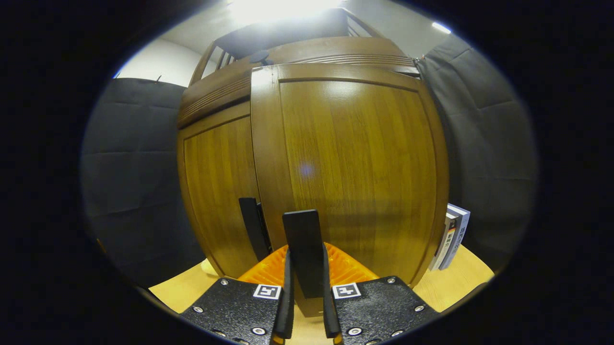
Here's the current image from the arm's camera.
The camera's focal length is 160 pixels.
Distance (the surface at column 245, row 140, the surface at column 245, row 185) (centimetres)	8.0
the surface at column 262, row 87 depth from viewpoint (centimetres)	15.9
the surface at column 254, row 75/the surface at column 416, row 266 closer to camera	surface at column 254, row 75
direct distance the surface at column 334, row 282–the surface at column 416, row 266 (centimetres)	24.8
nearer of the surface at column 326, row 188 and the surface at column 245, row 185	surface at column 326, row 188
